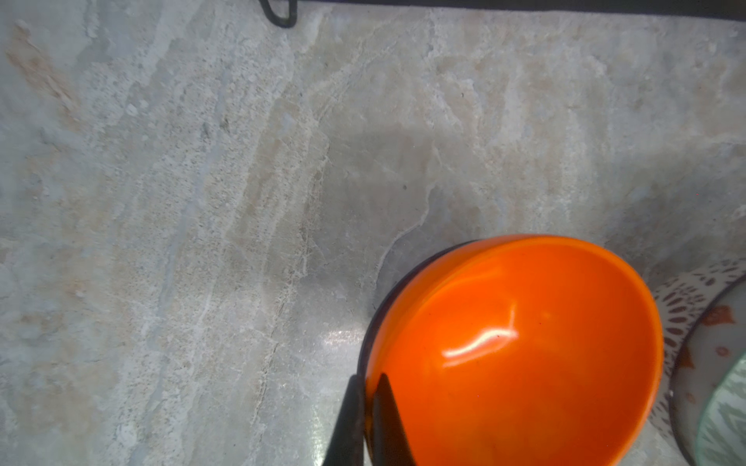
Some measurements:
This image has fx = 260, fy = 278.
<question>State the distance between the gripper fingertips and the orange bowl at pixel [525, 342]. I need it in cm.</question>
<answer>8.4 centimeters.</answer>
